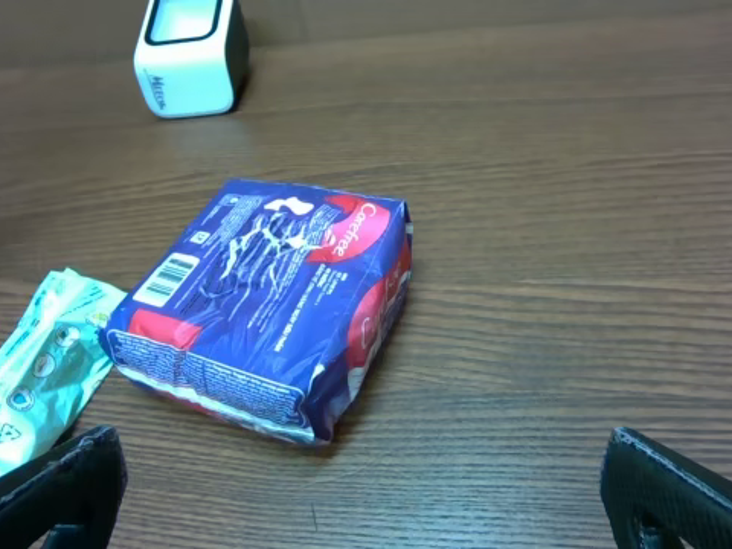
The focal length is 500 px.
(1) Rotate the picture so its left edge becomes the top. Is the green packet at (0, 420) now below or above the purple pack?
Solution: above
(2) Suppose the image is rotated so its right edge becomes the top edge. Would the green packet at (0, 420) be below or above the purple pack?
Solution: below
